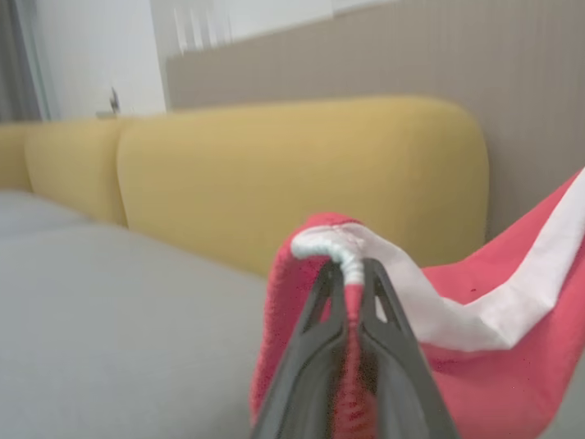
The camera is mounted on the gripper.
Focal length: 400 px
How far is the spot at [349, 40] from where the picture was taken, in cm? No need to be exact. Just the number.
101

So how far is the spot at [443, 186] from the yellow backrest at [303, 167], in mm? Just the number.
254

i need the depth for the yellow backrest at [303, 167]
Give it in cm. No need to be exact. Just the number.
75

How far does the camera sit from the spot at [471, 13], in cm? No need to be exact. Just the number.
77

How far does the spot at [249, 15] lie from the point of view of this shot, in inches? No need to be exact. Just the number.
66

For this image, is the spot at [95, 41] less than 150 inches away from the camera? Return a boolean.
true

